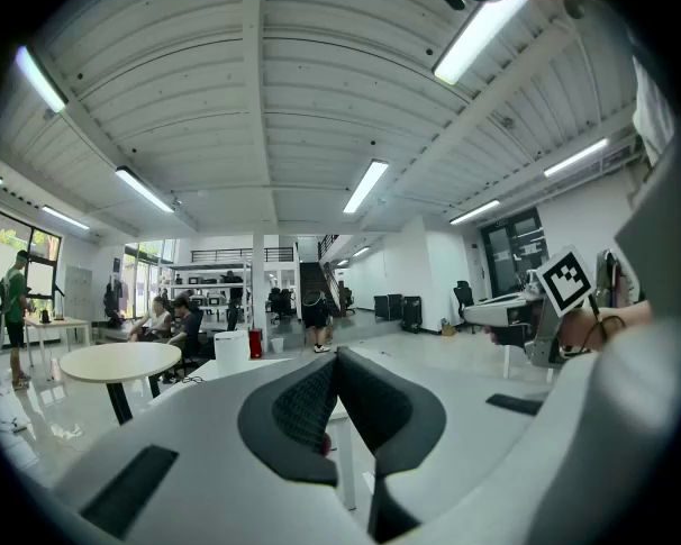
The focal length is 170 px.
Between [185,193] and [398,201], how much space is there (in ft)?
12.083

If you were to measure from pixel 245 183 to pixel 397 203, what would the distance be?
8.865 ft

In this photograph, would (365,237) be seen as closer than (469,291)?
No

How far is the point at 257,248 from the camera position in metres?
3.283

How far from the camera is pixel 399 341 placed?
10.735 feet

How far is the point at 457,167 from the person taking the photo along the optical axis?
2030mm

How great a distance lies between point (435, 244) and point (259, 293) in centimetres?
394.5

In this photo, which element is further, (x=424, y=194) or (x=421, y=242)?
(x=421, y=242)

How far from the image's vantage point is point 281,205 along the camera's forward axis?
2855mm

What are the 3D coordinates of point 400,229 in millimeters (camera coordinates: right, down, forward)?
(1580, -1117, 4245)

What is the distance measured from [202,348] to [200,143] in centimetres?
265.8

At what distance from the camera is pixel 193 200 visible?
2139mm

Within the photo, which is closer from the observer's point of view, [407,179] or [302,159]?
[302,159]

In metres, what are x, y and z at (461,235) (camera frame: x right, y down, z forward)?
(3.173, -0.960, 3.878)

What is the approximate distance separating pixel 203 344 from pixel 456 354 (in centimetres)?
377.6

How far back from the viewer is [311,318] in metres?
2.991

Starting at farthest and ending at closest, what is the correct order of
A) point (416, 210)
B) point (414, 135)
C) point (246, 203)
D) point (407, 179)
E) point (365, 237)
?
point (365, 237) > point (416, 210) > point (246, 203) > point (407, 179) > point (414, 135)

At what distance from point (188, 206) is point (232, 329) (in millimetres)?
2278

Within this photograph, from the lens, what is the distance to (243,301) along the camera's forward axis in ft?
8.987

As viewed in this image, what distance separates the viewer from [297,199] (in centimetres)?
274.0

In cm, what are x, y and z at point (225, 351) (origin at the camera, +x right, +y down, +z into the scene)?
(-46.5, 32.4, 57.2)

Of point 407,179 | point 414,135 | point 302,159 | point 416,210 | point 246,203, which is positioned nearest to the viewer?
point 414,135

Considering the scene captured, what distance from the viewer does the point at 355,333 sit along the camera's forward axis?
380.3 centimetres
